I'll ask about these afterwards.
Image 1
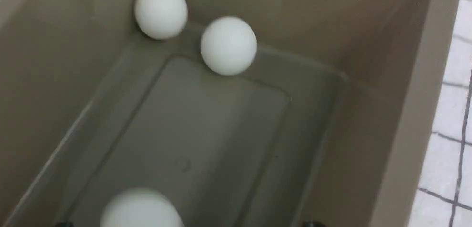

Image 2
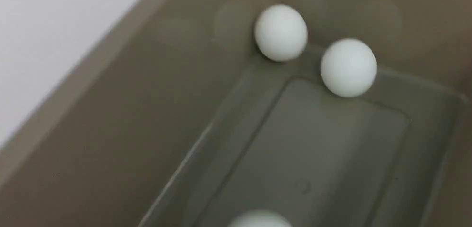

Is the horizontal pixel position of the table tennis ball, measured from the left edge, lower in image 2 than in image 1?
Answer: No
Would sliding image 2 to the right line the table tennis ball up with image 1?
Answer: No
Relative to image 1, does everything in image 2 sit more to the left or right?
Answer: Right
